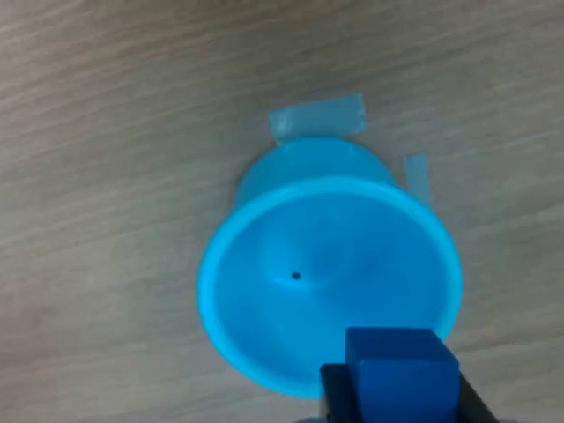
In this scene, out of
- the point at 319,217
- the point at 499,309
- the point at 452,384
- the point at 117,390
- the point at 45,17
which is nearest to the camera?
the point at 452,384

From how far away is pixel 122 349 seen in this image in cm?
30.9

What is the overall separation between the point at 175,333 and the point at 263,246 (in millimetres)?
79

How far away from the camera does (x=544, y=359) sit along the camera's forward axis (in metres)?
0.313

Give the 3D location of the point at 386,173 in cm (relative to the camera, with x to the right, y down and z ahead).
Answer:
(4.6, -1.8, 23.8)

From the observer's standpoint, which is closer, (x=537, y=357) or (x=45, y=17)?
(x=45, y=17)

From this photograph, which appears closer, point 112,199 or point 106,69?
point 106,69

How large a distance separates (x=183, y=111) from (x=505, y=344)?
0.218 m

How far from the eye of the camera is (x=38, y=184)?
0.265m

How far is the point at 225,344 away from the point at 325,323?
59mm

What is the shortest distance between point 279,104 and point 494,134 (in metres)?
0.102

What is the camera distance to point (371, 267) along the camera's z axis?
0.268m

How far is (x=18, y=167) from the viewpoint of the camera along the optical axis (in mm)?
261

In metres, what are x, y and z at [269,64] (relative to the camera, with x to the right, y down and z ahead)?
(-0.005, -0.066, 0.240)

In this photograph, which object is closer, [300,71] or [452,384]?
[452,384]

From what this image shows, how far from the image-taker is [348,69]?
9.50 inches

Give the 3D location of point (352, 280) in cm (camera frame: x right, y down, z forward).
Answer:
(3.6, 3.4, 27.2)

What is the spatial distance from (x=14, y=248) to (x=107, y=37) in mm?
121

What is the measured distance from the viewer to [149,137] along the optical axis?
0.255 m

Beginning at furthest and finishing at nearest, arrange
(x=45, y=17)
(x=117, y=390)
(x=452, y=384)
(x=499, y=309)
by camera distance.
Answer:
1. (x=117, y=390)
2. (x=499, y=309)
3. (x=45, y=17)
4. (x=452, y=384)

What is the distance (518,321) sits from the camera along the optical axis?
301mm

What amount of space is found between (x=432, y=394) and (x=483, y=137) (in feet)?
0.515

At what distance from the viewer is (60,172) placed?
10.32 inches
